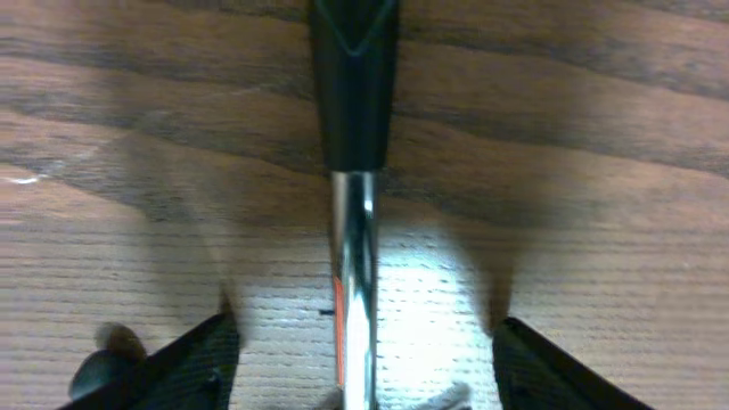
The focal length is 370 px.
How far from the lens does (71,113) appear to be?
73 millimetres

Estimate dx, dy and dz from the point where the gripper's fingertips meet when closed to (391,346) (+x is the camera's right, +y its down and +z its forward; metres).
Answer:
(0.008, 0.005, 0.005)

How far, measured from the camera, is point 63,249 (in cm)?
8.5

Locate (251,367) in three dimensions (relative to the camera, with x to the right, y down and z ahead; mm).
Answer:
(-32, 44, 101)

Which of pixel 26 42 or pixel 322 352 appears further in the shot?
pixel 322 352

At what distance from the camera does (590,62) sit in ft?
0.240

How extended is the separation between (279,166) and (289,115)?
0.011 metres

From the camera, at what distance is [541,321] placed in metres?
0.099

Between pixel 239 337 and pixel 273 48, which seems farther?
pixel 239 337

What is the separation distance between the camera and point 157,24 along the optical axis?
2.66 inches

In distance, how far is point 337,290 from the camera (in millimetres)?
84

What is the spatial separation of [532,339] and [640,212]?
0.041 metres

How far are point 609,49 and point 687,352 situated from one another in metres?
0.091

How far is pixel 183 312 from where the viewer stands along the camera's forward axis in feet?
0.305

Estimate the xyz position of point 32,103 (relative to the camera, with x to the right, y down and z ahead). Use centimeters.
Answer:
(-6.6, -2.0, 7.2)

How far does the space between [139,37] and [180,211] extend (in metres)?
0.036

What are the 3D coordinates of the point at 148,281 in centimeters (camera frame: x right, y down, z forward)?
(-5.3, 1.9, 8.9)

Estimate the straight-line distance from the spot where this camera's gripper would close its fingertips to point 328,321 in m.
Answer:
0.010

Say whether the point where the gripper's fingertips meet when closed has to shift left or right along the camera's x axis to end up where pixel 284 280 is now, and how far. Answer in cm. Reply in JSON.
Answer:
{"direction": "left", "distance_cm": 1.9}

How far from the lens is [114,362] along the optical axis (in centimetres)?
9.2

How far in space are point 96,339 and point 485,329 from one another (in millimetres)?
103

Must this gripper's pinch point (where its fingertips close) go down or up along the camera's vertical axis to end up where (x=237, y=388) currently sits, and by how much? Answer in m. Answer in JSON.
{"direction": "down", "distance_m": 0.018}

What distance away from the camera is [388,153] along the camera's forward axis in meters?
0.079

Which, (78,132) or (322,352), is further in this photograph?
(322,352)

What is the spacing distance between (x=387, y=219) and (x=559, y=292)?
5.0 centimetres
